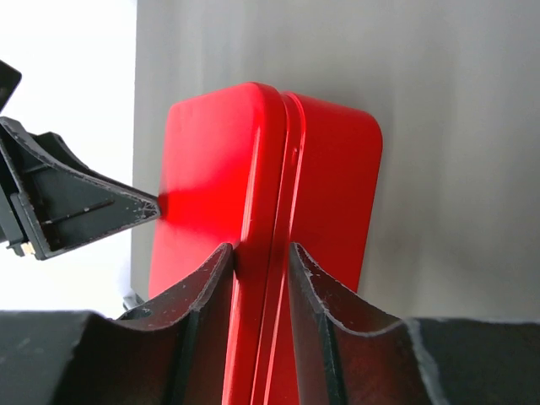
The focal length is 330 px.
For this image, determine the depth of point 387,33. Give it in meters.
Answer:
0.170m
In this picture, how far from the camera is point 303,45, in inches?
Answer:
9.0in
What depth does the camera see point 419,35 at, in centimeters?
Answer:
15.5cm
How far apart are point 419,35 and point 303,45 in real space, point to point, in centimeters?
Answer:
9.3cm
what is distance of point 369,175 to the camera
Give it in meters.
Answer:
0.164m
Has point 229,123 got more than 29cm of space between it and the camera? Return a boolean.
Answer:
False
